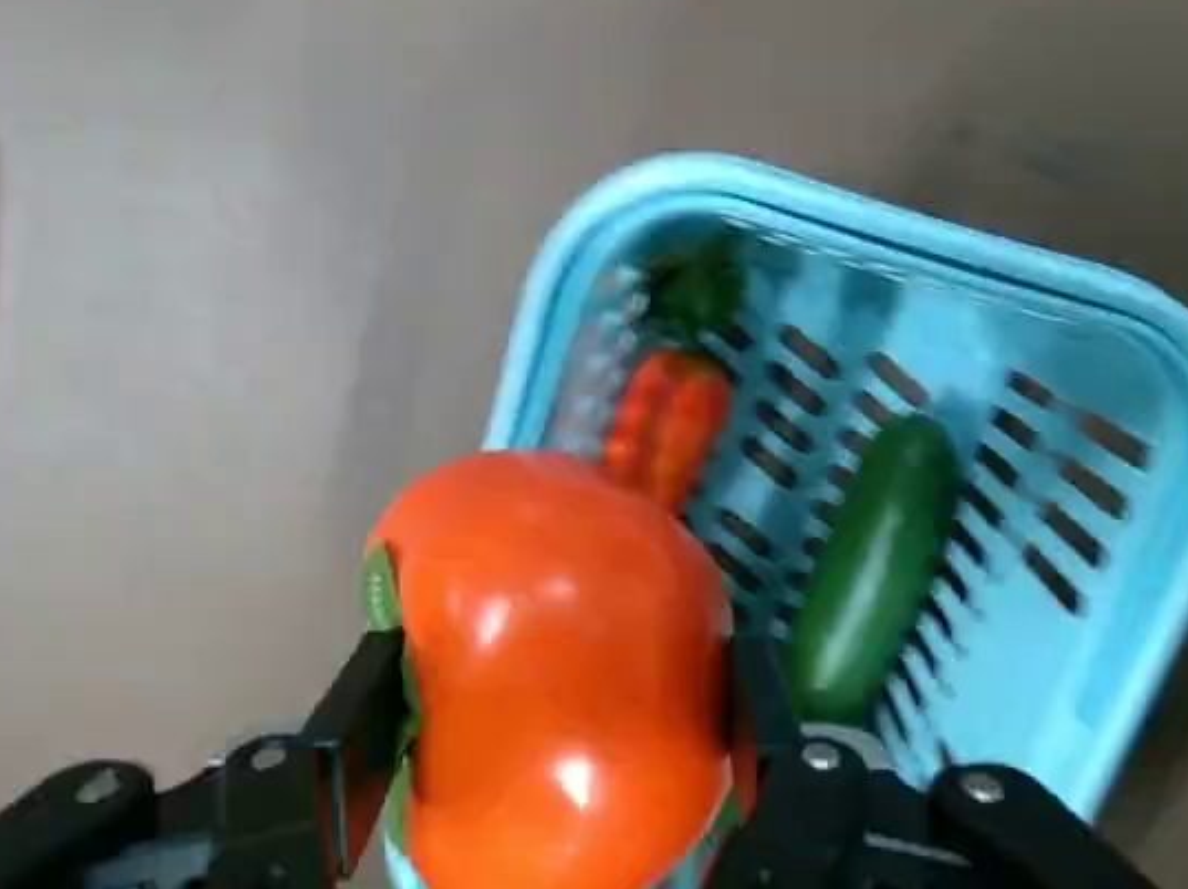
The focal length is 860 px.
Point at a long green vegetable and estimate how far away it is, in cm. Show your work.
Location: (872, 562)
Edge pixels: (822, 553), (929, 594)
Size in pixels = √((929 − 822)² + (594 − 553)²) = 115 px
True size ≈ 4.6 cm
Distance = focal length × true size / size in pixels = 860 × 4.6 / 115 = 34.4 cm
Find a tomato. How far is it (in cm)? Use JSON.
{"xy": [549, 657], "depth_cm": 13.5}
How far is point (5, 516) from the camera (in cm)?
45.3
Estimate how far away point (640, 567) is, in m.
0.15
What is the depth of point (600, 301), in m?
0.27
